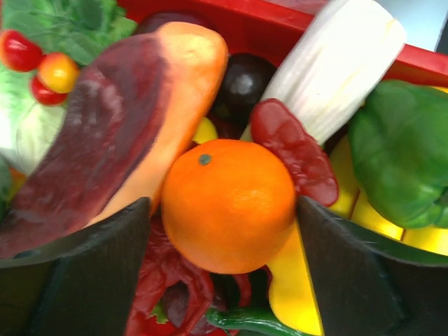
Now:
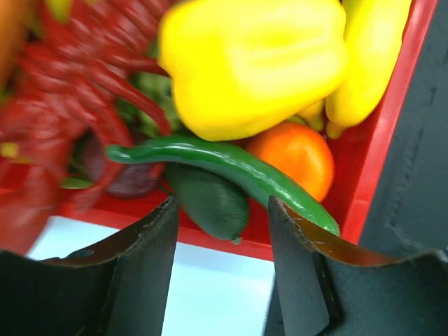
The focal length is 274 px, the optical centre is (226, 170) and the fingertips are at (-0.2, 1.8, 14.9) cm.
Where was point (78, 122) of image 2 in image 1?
[174, 276]
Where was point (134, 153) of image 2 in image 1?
[228, 321]
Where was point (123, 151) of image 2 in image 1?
[221, 318]
